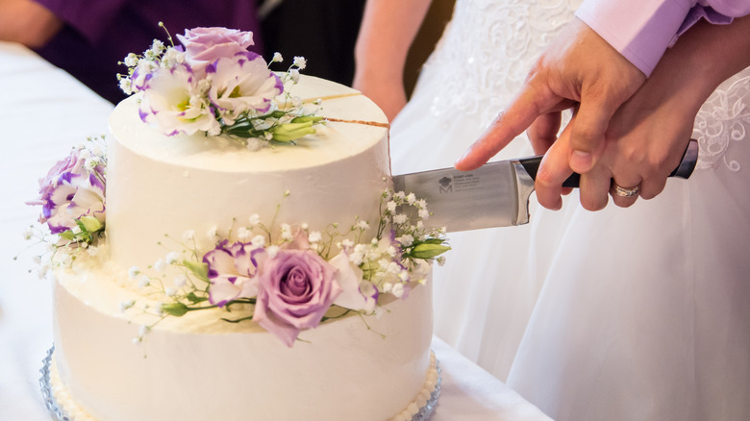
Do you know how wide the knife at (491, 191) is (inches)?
Somewhere near 1.7 in.
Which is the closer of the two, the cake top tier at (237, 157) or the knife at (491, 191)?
It looks like the cake top tier is nearer.
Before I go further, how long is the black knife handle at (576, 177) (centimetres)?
Approximately 12.4 cm.
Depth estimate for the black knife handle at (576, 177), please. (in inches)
It's 31.2 in away.
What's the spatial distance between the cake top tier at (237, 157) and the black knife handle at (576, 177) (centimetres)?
Close to 26.0 cm.
